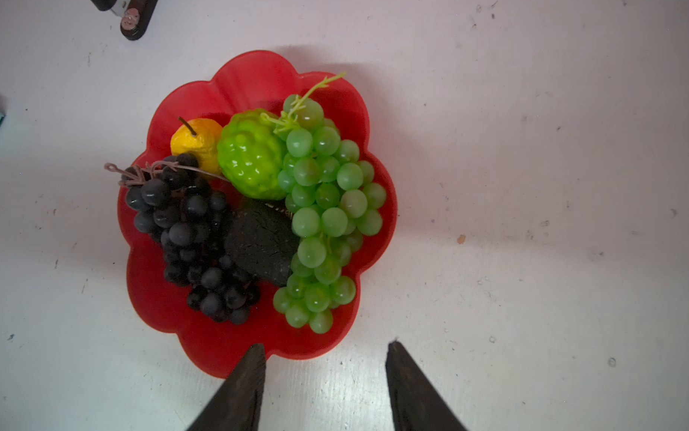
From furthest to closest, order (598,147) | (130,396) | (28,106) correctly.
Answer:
(28,106) > (130,396) > (598,147)

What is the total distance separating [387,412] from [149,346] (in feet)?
0.827

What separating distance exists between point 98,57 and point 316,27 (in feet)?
1.022

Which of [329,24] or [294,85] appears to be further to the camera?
[329,24]

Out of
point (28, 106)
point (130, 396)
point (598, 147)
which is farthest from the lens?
point (28, 106)

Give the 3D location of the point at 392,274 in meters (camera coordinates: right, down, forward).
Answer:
(0.041, 0.049, 0.228)

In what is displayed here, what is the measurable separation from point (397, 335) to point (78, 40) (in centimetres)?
55.1

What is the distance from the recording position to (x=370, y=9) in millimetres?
262

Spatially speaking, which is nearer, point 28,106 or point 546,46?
point 546,46

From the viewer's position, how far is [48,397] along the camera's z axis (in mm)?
273

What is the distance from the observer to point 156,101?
29.4cm

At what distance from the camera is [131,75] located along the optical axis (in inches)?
12.04

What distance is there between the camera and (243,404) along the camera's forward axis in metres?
0.068

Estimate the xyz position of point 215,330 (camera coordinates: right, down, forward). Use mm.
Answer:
(-113, 93, 211)

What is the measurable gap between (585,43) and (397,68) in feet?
0.498

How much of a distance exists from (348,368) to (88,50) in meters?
0.508

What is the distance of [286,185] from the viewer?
0.192 m

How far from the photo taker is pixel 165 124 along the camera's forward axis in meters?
0.234

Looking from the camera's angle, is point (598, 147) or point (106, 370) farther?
point (106, 370)

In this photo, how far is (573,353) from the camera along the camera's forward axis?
20.2 centimetres

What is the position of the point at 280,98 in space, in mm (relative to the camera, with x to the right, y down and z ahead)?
(-62, -104, 235)

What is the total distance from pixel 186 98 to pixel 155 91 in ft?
0.372

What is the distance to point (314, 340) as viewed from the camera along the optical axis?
0.616 feet
